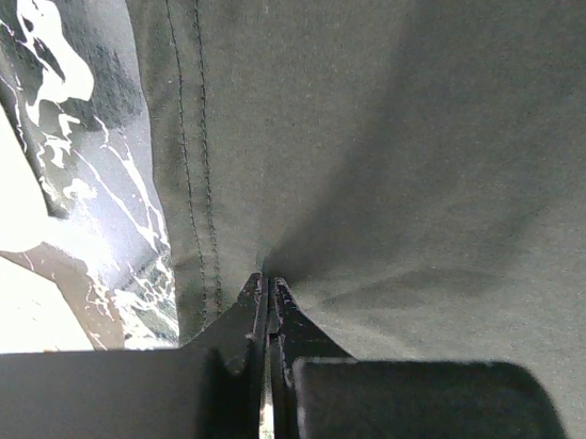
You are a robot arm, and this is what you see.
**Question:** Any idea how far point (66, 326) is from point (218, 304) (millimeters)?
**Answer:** 211 mm or so.

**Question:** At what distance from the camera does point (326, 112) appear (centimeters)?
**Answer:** Somewhere near 10.1 cm.

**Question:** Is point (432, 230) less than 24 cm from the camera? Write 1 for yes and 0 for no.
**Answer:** 1

